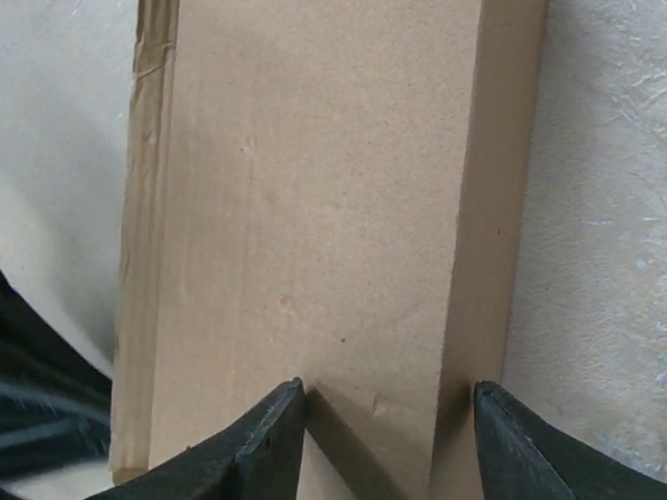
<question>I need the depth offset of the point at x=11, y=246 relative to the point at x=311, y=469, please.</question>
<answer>16.4 cm.</answer>
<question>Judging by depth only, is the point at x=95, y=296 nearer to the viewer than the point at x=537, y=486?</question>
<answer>No.</answer>
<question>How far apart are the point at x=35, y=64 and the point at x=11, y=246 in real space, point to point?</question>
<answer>8.8 cm.</answer>
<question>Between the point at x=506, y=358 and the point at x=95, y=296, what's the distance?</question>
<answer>18.7 cm.</answer>
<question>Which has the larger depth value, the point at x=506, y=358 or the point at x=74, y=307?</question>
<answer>The point at x=74, y=307.</answer>
